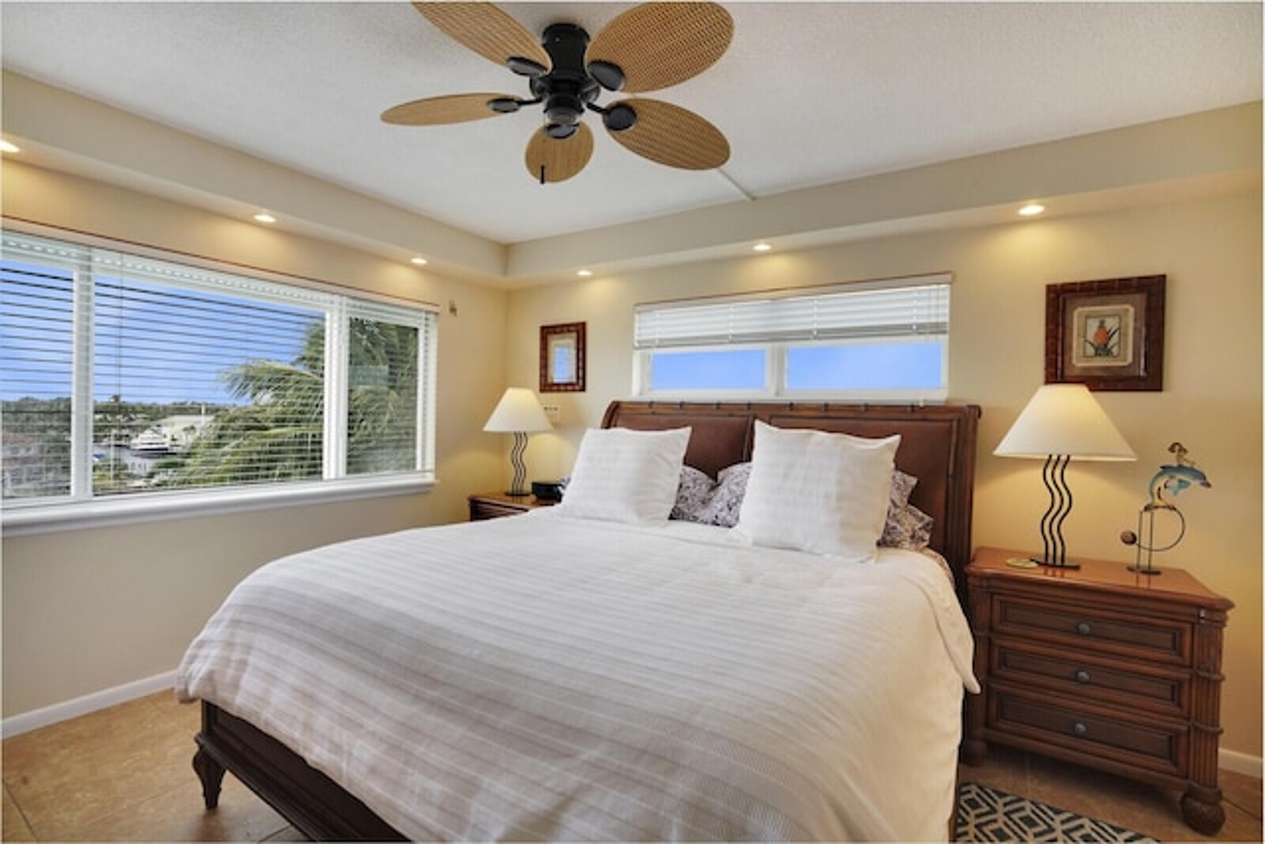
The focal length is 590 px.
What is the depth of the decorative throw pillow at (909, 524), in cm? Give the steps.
Edges: (883, 529), (933, 529)
True size: about 21.6 cm
Size in pixels = 933 - 883 = 50 px
Depth = focal length * true size / size in pixels = 590 * 21.6 / 50 = 254.9 cm
